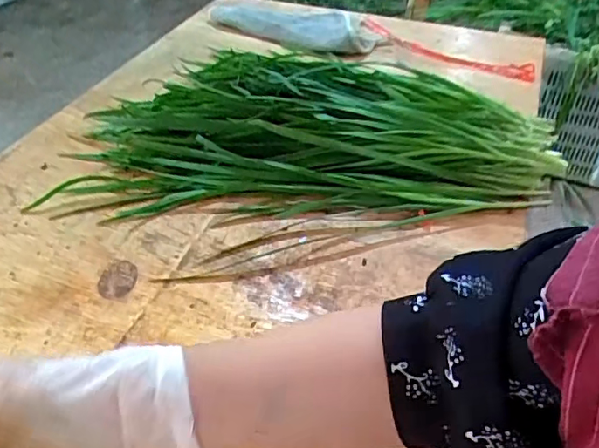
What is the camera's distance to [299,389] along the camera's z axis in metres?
0.300

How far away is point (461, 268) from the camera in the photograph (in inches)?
12.64

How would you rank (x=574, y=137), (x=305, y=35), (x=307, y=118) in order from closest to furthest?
(x=307, y=118) < (x=305, y=35) < (x=574, y=137)

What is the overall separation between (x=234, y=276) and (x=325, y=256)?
9.1cm

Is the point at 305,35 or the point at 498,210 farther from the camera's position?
the point at 305,35

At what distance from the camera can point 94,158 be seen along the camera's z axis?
666 millimetres

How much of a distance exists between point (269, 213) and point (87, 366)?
344 mm

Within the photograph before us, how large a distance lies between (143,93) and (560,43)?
46.19 inches

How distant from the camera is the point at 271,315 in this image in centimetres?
49.1

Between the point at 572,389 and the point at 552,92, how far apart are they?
140.2cm

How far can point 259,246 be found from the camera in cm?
55.4

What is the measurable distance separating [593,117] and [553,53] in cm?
20.0

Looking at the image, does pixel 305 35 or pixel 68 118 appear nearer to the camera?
pixel 68 118

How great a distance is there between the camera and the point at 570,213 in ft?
5.194

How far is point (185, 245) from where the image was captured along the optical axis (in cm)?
55.5

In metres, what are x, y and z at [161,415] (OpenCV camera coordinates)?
(-0.070, 0.097, 0.280)

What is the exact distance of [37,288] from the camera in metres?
0.514

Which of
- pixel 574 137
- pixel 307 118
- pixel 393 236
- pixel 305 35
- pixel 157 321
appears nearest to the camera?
pixel 157 321

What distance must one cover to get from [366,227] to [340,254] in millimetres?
51

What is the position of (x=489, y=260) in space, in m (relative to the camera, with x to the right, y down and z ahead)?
(0.107, 0.020, 0.313)

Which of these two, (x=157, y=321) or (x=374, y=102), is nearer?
(x=157, y=321)

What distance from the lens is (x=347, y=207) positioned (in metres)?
0.602

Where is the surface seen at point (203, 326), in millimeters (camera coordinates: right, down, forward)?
(-84, 90, 485)
